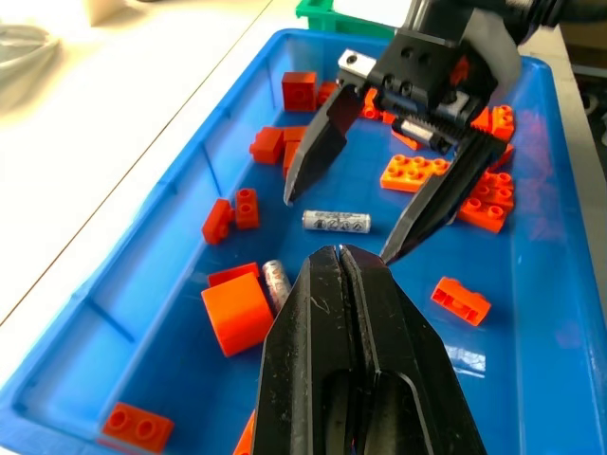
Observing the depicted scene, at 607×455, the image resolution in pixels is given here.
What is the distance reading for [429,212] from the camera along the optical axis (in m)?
0.162

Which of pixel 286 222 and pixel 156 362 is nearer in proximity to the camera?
pixel 156 362

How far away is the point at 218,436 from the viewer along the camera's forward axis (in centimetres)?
17.9

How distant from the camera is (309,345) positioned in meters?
0.060

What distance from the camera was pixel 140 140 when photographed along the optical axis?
0.329m

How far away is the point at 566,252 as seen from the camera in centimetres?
17.8

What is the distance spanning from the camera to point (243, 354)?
0.205 metres

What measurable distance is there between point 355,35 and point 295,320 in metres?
0.319

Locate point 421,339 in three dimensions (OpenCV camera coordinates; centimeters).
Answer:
(2.0, 1.9, 6.3)

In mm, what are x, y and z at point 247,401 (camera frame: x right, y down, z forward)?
(-28, 87, 189)

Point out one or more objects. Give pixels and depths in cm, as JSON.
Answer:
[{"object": "battery", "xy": [335, 221], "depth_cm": 24.8}]

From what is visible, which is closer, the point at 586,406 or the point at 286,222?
the point at 586,406

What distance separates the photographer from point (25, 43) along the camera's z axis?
1.317ft

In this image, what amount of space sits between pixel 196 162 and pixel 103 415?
14.6 cm

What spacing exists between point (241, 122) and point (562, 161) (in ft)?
0.692

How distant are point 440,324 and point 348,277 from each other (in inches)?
6.03

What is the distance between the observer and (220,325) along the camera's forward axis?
186 millimetres

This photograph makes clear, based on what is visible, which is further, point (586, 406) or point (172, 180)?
point (172, 180)
